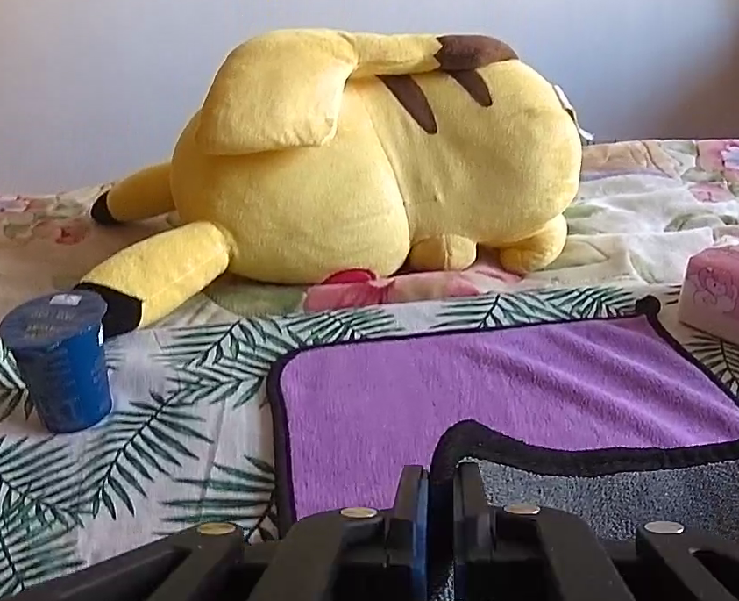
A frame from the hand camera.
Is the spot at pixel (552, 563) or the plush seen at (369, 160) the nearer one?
The spot at pixel (552, 563).
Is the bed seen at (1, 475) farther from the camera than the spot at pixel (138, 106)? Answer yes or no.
No.
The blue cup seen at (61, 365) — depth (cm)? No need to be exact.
Approx. 33 centimeters.
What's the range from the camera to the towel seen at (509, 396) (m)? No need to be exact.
Approx. 0.37 meters.
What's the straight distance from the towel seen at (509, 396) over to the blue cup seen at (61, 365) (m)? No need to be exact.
Approx. 0.26 meters.
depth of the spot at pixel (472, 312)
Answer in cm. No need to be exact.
Approx. 48 centimeters.
